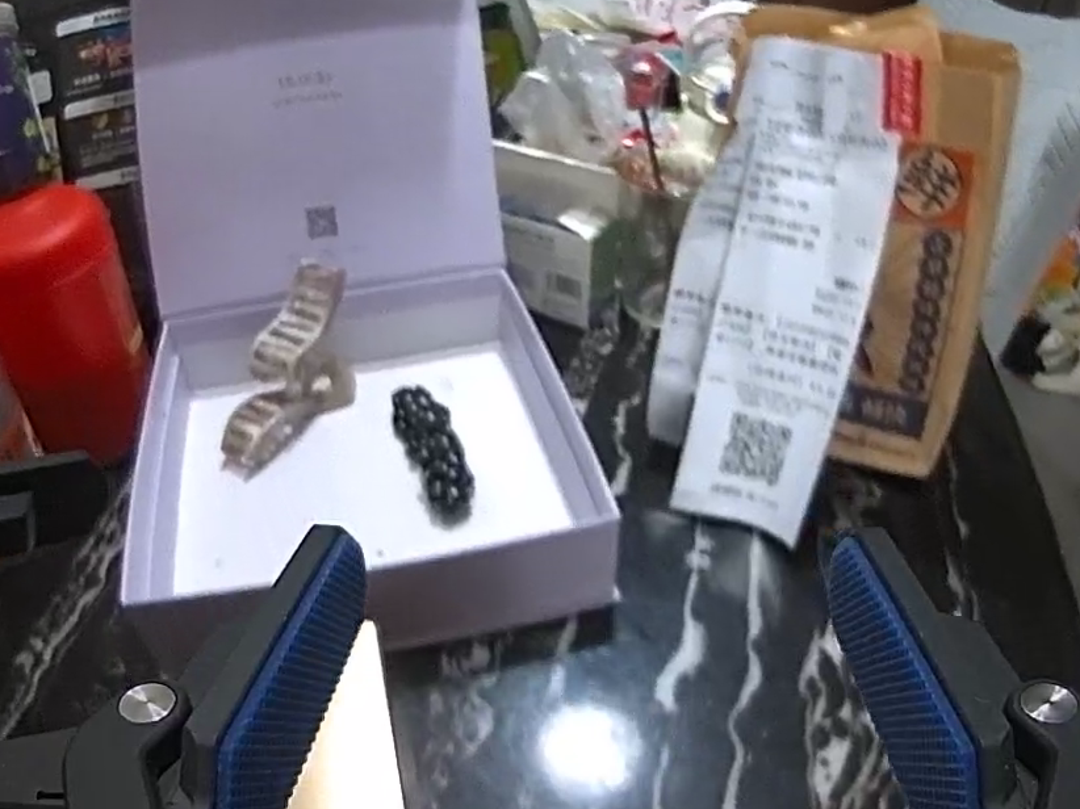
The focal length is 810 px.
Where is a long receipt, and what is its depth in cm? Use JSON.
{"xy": [786, 226], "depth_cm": 39.8}
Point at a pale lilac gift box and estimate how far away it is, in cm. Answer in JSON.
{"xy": [312, 113], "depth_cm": 46.3}
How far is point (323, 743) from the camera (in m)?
0.26
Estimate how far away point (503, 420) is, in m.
0.47
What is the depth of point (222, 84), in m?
0.44
